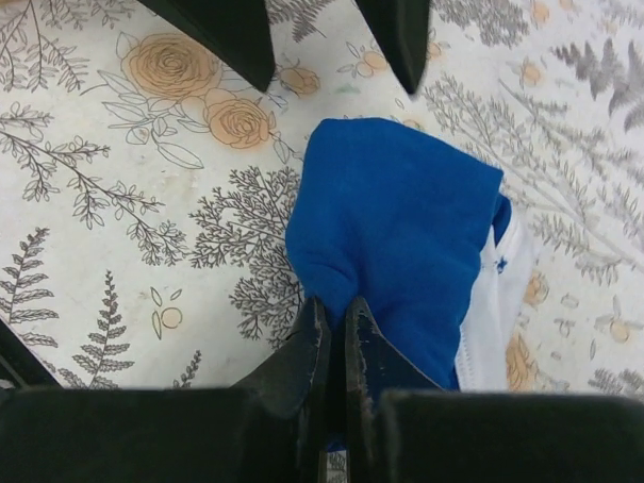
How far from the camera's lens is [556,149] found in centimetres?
23.5

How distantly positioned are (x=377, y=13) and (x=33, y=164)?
13.9cm

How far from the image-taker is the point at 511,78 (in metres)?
0.252

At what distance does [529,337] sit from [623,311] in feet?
0.174

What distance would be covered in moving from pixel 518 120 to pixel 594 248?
76 mm

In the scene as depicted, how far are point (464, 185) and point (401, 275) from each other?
41 millimetres

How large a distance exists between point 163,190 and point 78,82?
63mm

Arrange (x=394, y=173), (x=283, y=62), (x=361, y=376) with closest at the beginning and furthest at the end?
(x=361, y=376)
(x=394, y=173)
(x=283, y=62)

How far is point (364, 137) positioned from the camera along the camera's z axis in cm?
15.8

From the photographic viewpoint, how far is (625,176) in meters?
0.237

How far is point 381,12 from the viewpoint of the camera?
0.118 meters

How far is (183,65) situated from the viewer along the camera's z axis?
211 millimetres

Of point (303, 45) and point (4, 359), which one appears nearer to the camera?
point (4, 359)

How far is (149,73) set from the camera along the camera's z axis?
20.5 cm

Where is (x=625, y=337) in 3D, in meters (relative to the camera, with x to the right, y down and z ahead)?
(0.134, 0.042, 0.195)

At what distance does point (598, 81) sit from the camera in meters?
0.267

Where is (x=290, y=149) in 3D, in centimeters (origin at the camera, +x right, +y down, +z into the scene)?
(-1.4, -4.0, 20.2)

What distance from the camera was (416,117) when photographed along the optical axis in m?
0.225

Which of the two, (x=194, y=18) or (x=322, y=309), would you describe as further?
(x=194, y=18)

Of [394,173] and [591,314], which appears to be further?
[591,314]

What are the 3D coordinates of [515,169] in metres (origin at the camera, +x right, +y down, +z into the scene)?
(0.096, -0.035, 0.224)

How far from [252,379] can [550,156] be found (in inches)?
8.22

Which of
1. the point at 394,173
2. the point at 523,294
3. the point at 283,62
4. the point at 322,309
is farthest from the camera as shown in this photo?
the point at 283,62
